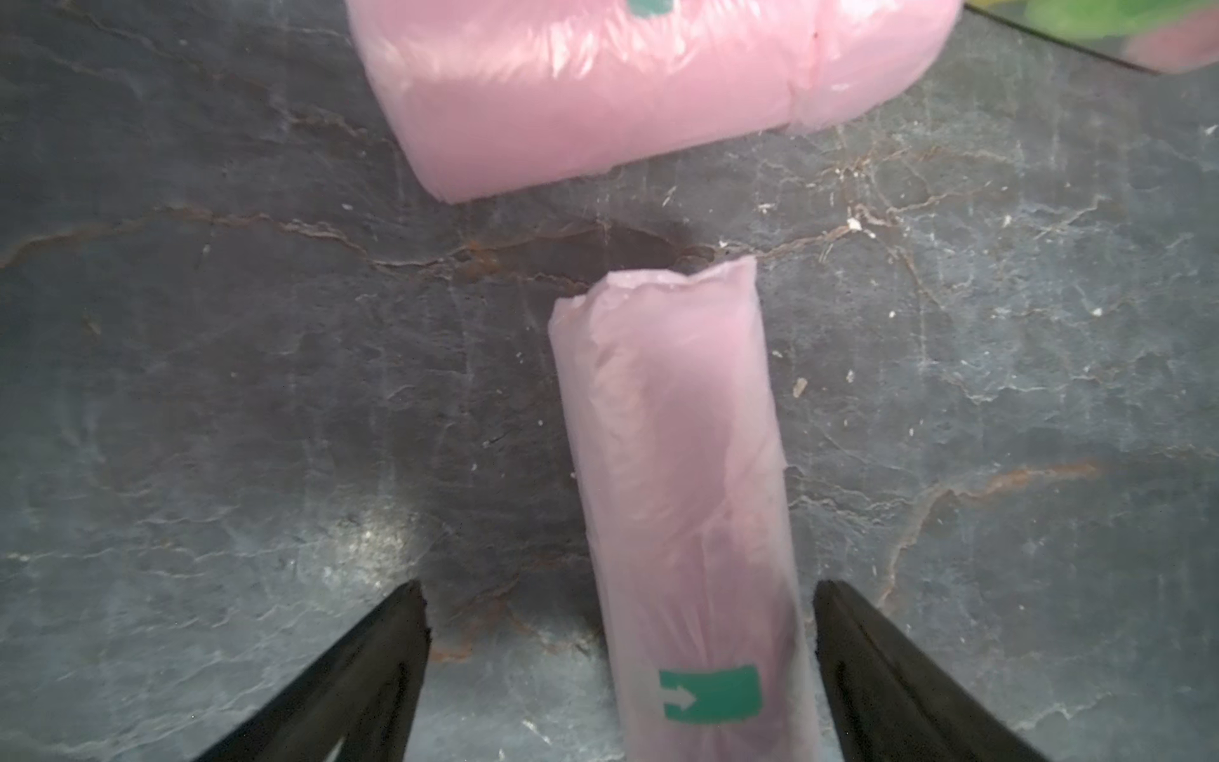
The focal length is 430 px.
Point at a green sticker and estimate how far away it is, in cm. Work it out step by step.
Location: (708, 696)
Endpoints: (663, 699), (762, 692)
Span in the image = sqrt((762 - 663)^2 + (699 - 692)^2) = 99 px
Actual span: about 2.0 cm
Depth = focal length * actual span / span in the image = 430 * 2.0 / 99 = 8.7 cm
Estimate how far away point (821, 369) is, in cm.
13.7
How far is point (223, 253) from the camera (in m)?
0.104
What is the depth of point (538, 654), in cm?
11.9
